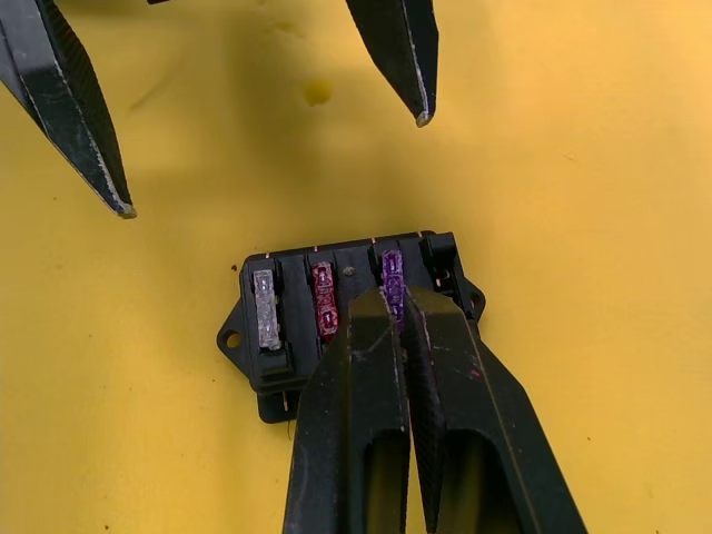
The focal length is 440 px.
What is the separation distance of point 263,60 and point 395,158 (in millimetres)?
65

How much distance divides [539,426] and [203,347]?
3.87 inches

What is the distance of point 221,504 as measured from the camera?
0.379ft

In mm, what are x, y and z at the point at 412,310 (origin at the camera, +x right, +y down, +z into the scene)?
(10, 9, 82)

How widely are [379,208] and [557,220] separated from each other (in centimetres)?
6.2

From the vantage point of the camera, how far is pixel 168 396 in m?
0.124

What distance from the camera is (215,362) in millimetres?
128

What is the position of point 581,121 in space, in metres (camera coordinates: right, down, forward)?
(0.086, -0.054, 0.168)

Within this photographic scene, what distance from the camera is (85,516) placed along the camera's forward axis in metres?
0.112

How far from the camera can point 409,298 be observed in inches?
3.53

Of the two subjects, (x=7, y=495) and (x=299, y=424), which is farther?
(x=7, y=495)

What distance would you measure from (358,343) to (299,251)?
0.224 ft

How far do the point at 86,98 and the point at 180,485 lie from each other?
0.323 feet

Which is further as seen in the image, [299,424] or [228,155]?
[228,155]

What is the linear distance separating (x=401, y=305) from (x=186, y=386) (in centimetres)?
7.3

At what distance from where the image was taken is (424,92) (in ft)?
0.342

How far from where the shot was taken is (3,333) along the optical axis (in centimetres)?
12.6

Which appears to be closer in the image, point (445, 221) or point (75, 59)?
point (75, 59)

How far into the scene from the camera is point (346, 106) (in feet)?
0.533

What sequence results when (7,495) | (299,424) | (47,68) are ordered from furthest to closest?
(7,495)
(47,68)
(299,424)

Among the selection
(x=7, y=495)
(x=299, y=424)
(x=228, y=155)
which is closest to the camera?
(x=299, y=424)

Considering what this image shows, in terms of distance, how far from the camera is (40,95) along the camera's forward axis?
0.276 feet

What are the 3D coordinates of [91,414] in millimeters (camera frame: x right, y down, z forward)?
(-75, 43, 120)
